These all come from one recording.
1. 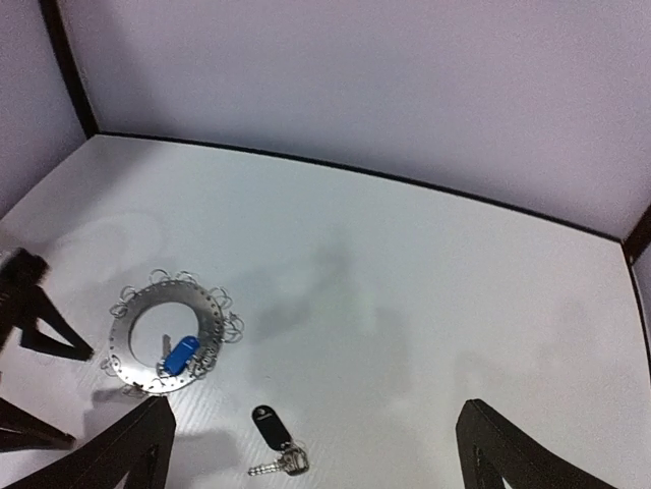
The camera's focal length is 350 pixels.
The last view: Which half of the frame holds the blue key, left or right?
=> left
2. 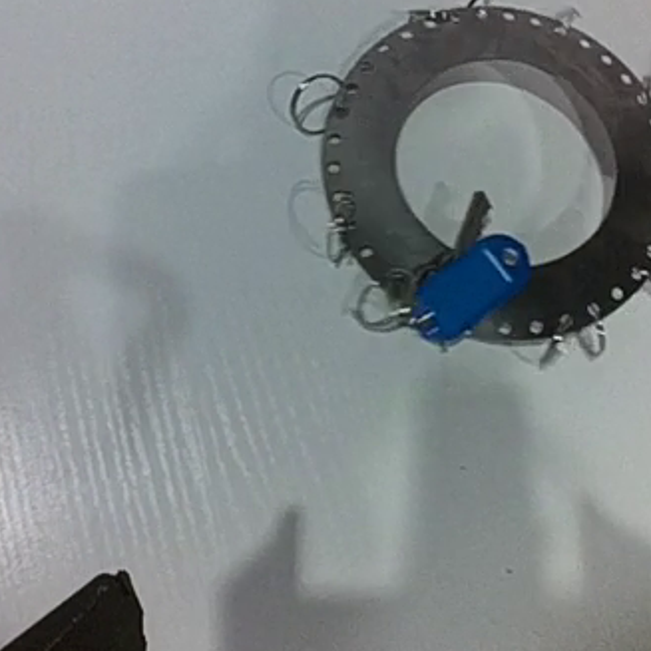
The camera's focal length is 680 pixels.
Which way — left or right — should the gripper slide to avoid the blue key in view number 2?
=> left
